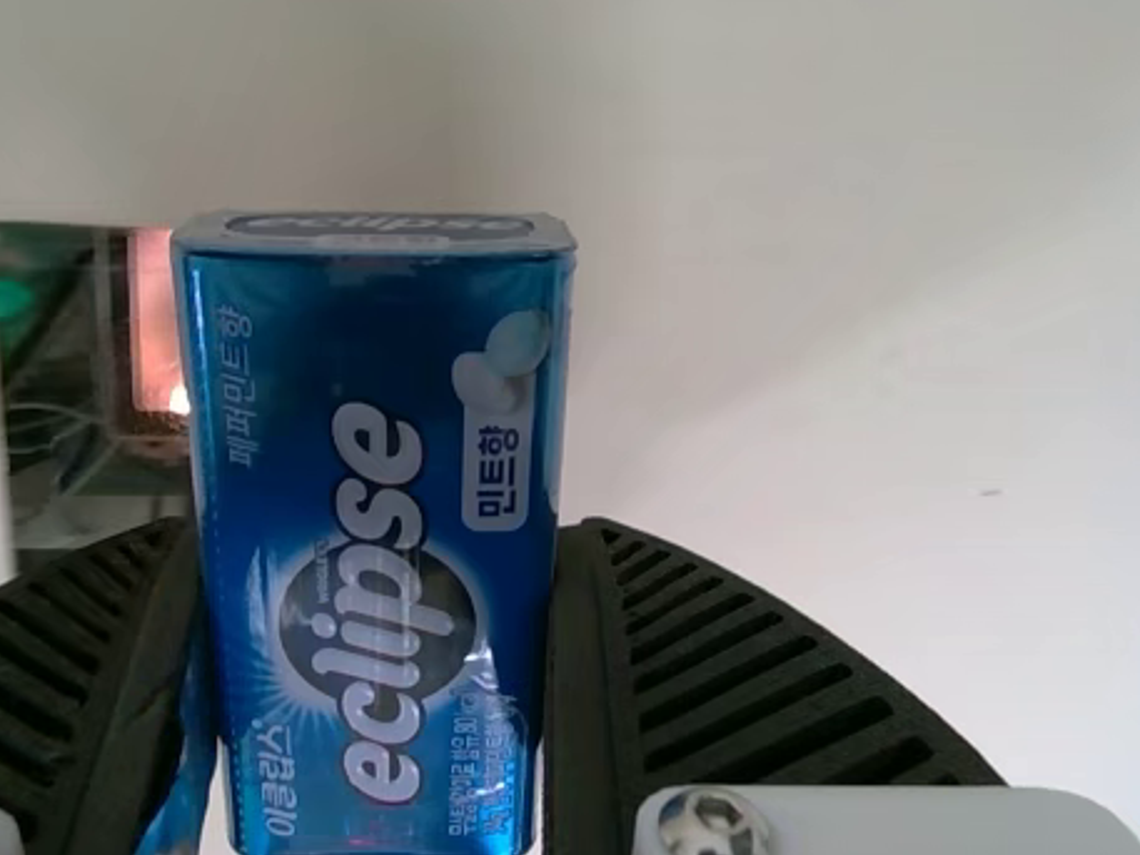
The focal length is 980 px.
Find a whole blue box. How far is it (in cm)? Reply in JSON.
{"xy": [375, 352], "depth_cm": 9.5}
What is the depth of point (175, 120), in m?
0.129
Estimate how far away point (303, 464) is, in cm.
10.0
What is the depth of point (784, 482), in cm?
16.6
